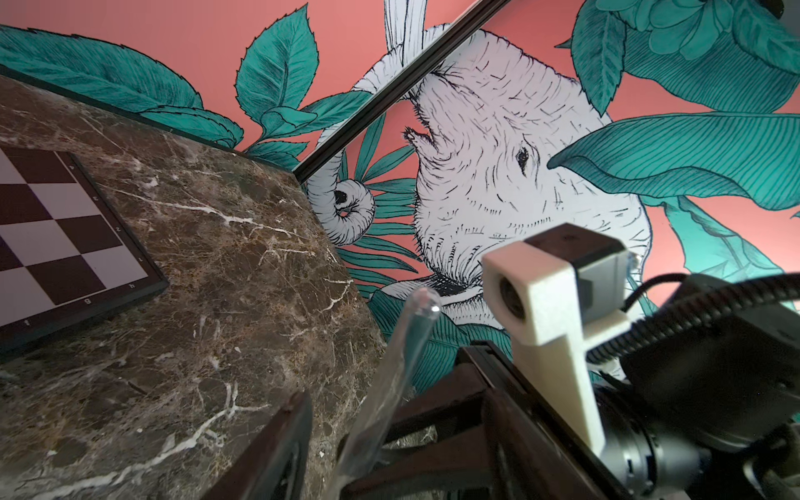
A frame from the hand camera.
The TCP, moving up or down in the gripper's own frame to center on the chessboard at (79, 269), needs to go 2.8 cm down.
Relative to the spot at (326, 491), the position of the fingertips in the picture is higher.
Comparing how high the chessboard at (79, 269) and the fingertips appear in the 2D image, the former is higher.
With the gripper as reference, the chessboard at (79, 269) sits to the left.
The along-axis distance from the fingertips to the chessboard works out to 12.2 cm.
